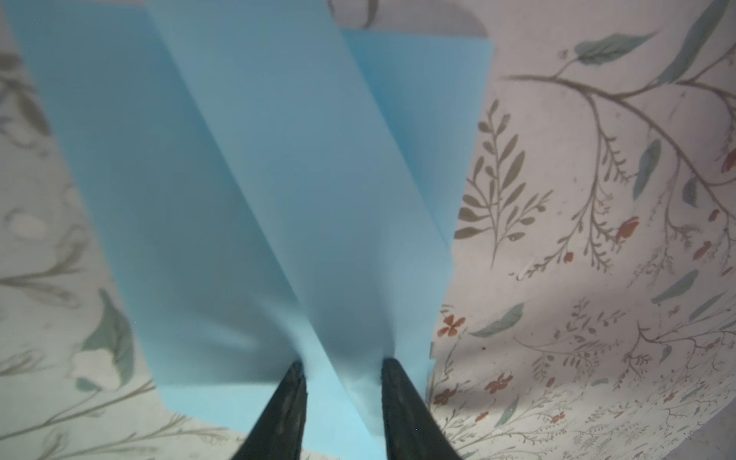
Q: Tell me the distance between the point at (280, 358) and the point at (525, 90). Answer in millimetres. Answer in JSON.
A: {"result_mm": 108}
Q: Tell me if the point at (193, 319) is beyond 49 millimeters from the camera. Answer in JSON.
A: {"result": true}
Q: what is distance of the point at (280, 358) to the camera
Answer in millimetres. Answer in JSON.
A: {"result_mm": 89}
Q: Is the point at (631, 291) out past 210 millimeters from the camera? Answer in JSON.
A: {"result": false}
